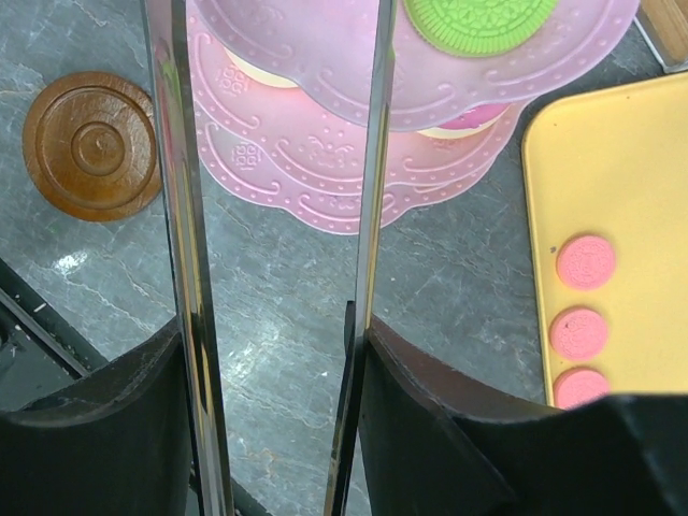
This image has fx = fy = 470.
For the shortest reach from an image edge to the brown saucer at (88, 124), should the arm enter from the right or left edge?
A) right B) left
B
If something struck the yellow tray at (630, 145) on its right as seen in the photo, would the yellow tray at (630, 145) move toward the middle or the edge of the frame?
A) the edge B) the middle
B
